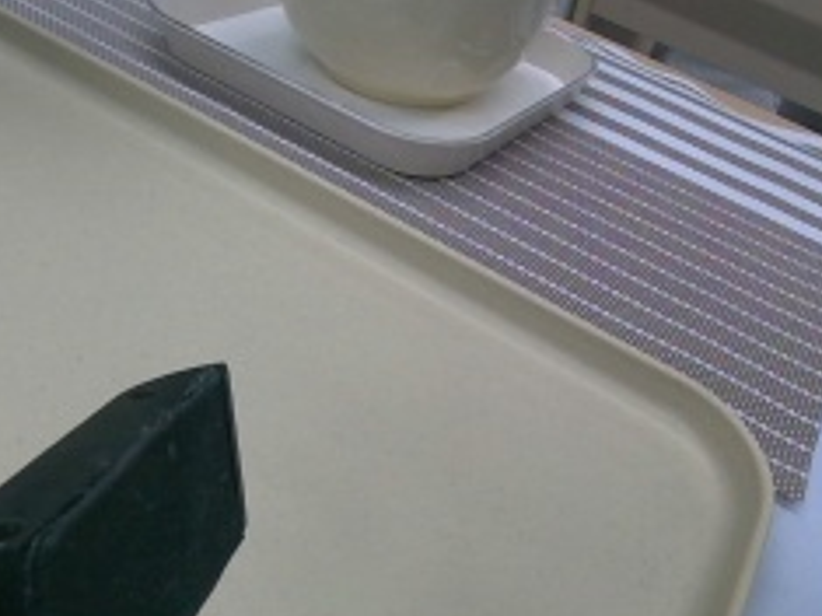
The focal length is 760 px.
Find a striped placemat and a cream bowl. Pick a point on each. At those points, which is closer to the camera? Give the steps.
Striped placemat: at (669, 215), depth ~ 29.7 cm
Cream bowl: at (417, 5), depth ~ 25.4 cm
Depths: 25.4 < 29.7
Closer: cream bowl
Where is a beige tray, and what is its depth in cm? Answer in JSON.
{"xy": [47, 243], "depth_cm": 19.8}
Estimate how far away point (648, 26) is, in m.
1.41
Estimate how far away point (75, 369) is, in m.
0.17
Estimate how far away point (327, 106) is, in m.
0.26
